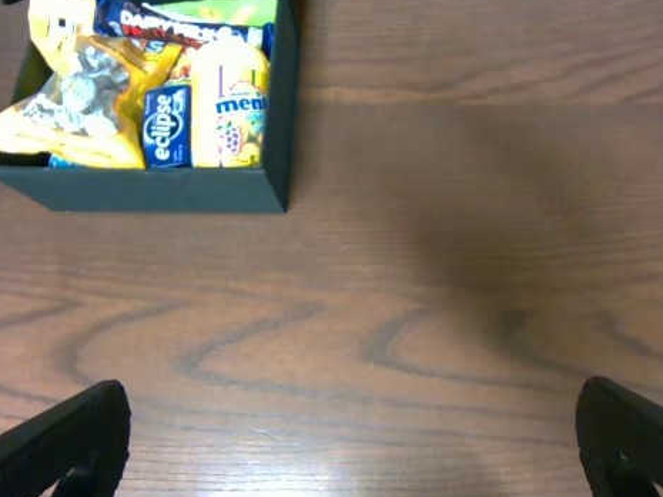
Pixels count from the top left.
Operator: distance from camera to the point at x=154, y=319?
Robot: about 36.2 cm
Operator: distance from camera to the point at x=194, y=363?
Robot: about 34.9 cm
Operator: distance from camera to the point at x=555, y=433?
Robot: about 31.2 cm
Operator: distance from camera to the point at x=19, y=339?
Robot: about 36.7 cm
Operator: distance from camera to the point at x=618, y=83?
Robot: about 39.0 cm
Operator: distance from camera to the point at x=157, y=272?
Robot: about 37.4 cm
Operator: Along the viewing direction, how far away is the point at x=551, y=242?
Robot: about 35.3 cm
